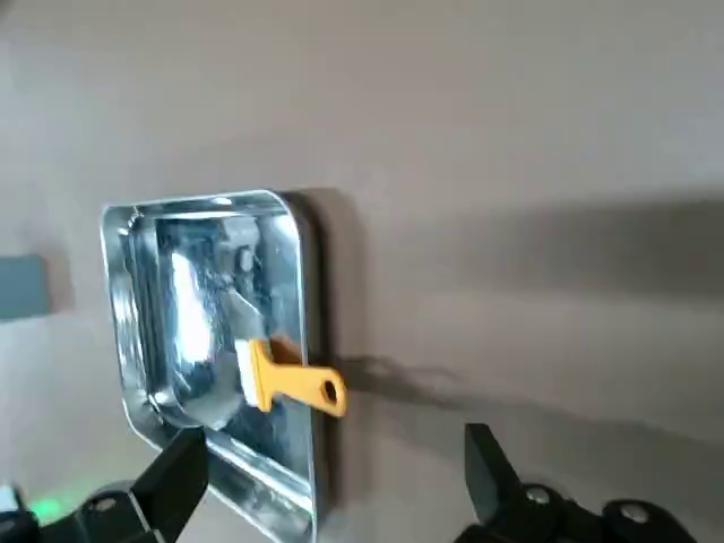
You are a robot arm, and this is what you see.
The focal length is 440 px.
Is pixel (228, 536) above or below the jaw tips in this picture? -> Below
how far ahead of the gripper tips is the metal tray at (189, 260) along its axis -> Around 17.7 centimetres
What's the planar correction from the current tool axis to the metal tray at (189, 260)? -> 12.2 centimetres left, 4.4 centimetres up
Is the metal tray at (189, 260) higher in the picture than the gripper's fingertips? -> Yes
